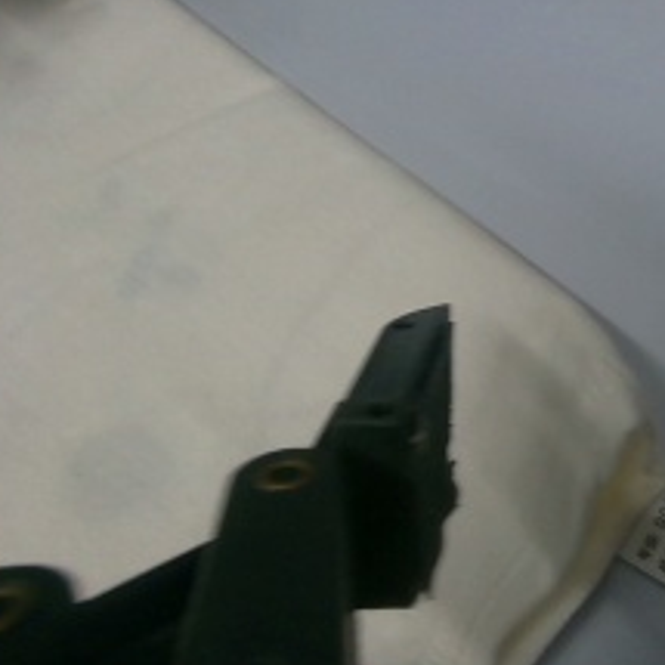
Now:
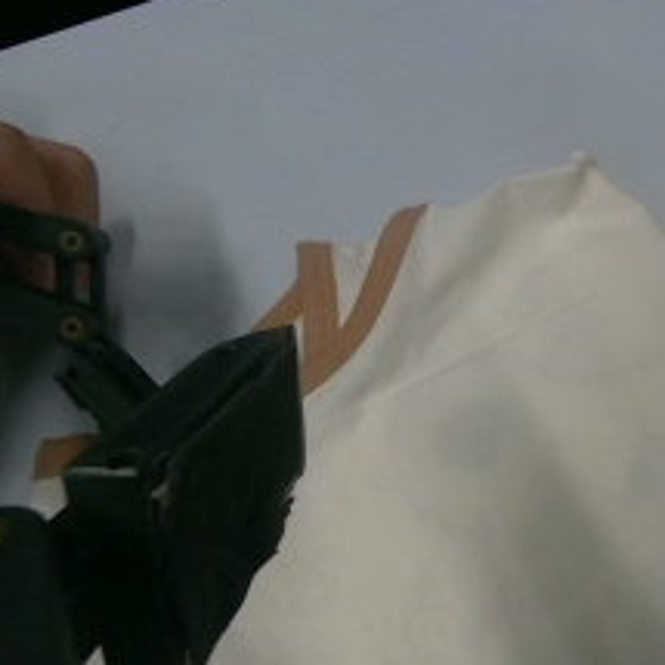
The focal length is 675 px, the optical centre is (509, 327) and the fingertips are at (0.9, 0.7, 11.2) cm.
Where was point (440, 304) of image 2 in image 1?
out of view
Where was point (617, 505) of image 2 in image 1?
[83, 223]
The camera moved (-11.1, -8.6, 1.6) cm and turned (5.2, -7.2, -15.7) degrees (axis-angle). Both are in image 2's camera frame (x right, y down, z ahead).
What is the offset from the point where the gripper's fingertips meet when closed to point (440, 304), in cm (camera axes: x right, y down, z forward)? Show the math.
In image 1: out of view, so can't triangulate
Depth ≈ 22.6 cm
Right of the camera = (x − centre x) × depth ÷ focal length = (440 − 509) × 22.6 ÷ 675 = -2.3 cm
Down from the camera = (y − centre y) × depth ÷ focal length = (304 − 327) × 22.6 ÷ 675 = -0.8 cm
Offset = (right, down, depth) − fingertips = (-2.3, -0.8, 22.6) − (0.9, 0.7, 11.2) = (-3.2, -1.5, 11.4) cm
If I closed now, would that point be between the fingertips? no
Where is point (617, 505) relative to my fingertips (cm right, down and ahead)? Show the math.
In image 1: (83, 223)
Lens distortion: small
Without the rotation = (83, 223) rotated by (-5.2, 7.2, 15.7) degrees = (230, 198)
Disparity in x = 230 − 617 = -387 px
Pixels from centre = 230 − 509 = -279 px
Depth = (focal length × move right − pixels from centre × move ahead) ÷ disparity = (675 × (-11.1) − (-279) × 1.6) ÷ (-387) = (-7492.5 − (-446.4)) ÷ (-387) = -7046.1 ÷ (-387) = 18.2 cm
Right of the camera = (x − centre x) × depth ÷ focal length = (617 − 509) × 18.2 ÷ 675 = 2.9 cm
Down from the camera = (y − centre y) × depth ÷ focal length = (505 − 327) × 18.2 ÷ 675 = 4.8 cm
Offset = (right, down, depth) − fingertips = (2.9, 4.8, 18.2) − (0.9, 0.7, 11.2) = (2.0, 4.1, 7.0) cm
If I closed now, would that point be between the fingertips? no
